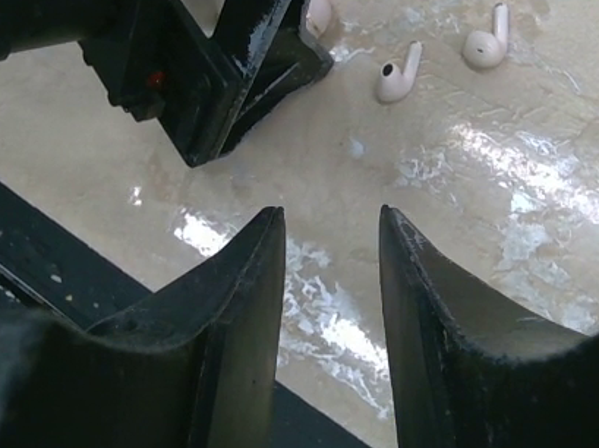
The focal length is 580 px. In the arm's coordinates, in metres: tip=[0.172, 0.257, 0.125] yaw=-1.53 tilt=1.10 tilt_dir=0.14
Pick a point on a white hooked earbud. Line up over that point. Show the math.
White hooked earbud: at (485, 47)
Spot straight below the gripper: (383, 243)
Error right in the image ≈ 0.048 m
Error up in the image ≈ 0.081 m
Image right, in the arm's axes = (cos(yaw), sin(yaw)) = (cos(-1.53), sin(-1.53)) = (0.041, -0.999)
Image up, in the arm's axes = (-sin(yaw), cos(yaw)) = (0.999, 0.041)
Move = error right × image right + error up × image up = 0.048 × (0.041, -0.999) + 0.081 × (0.999, 0.041) = (0.083, -0.045) m
Target = tip + move = (0.172, 0.257) + (0.083, -0.045) = (0.255, 0.212) m
Length of the move = √(0.083² + (-0.045)²) = 0.094 m
Lined up already (within 0.02 m)? 0.094 ≥ 0.02, so no
